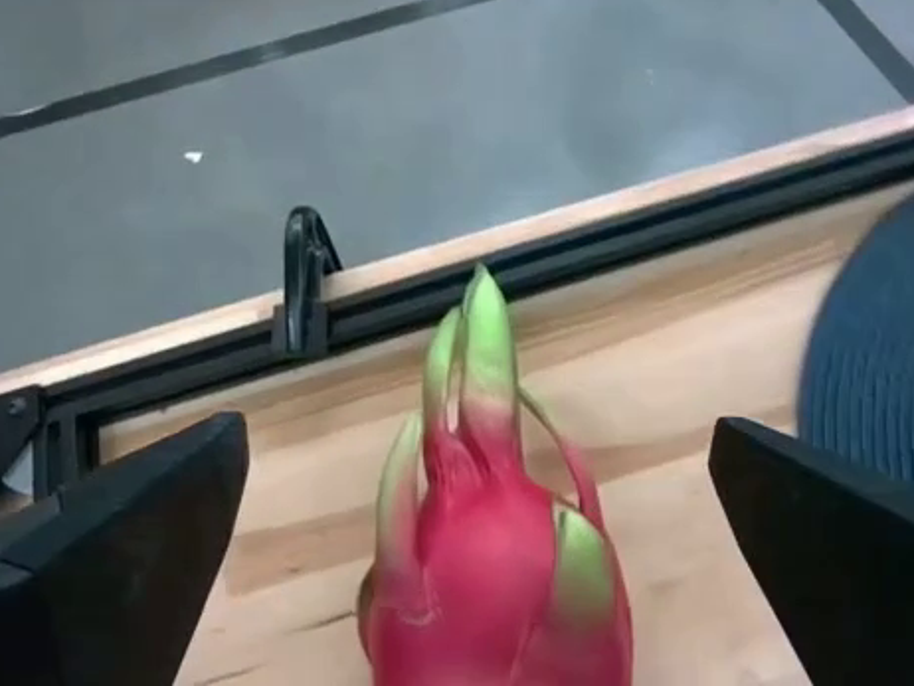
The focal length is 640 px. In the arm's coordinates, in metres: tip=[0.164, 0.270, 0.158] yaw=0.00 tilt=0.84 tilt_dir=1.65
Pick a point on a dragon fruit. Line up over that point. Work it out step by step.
Dragon fruit: pixel (495, 600)
Spot straight below the gripper: (498, 554)
Offset right in the picture ~ -0.002 m
Offset up in the picture ~ -0.014 m
Picture right, in the arm's axes = (cos(yaw), sin(yaw)) = (cos(0.00), sin(0.00)) = (1.000, 0.000)
Picture up, in the arm's axes = (-sin(yaw), cos(yaw)) = (0.000, 1.000)
Move = offset right * picture right + offset up * picture up = -0.002 * (1.000, 0.000) + (-0.014) * (0.000, 1.000) = (-0.002, -0.014) m
New position = tip + move = (0.164, 0.270) + (-0.002, -0.014) = (0.162, 0.256) m
Length of the move = sqrt((-0.002)**2 + (-0.014)**2) = 0.014 m
Lined up before the move (within 0.02 m)? 0.014 < 0.02, so yes
